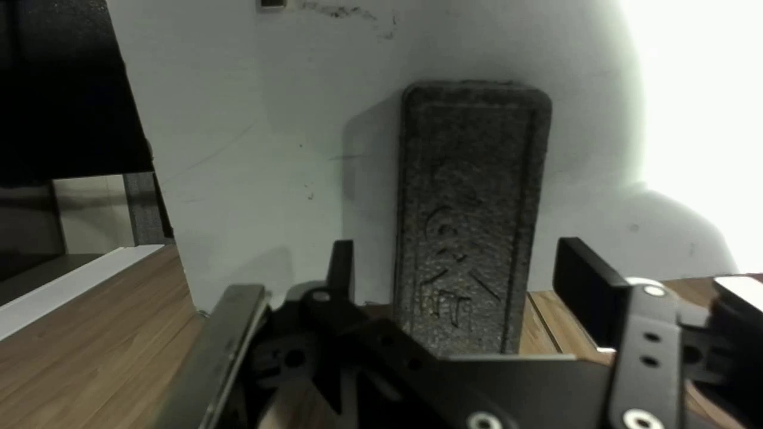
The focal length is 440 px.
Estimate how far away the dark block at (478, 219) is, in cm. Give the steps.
True span ≈ 5.5 cm
Endpoints: (397, 213), (535, 224)
Apparent span = √((535 − 397)² + (224 − 213)²) = 138 px
Distance from the camera = focal length × true span ÷ apparent span = 440 × 5.5 ÷ 138 = 17.5 cm
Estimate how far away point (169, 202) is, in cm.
20.1
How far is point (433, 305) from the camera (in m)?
0.186
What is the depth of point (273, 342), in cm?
11.1
